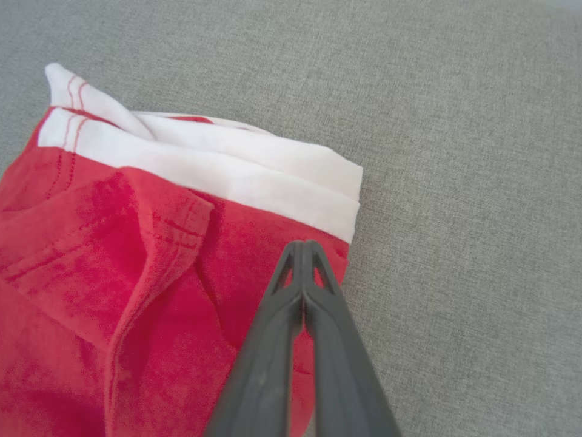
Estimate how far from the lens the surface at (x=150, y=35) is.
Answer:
7.8 in
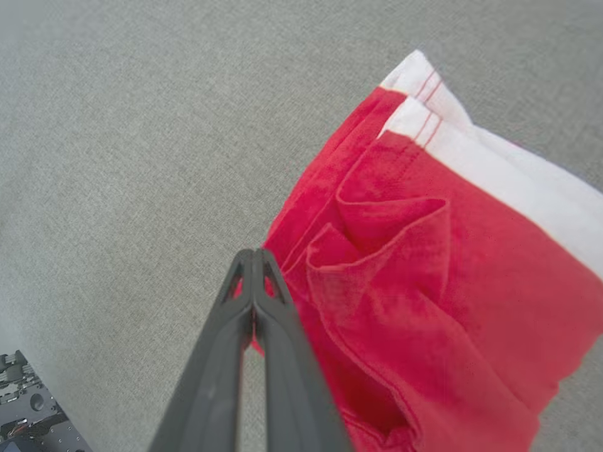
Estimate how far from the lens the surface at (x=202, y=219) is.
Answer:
7.4 in
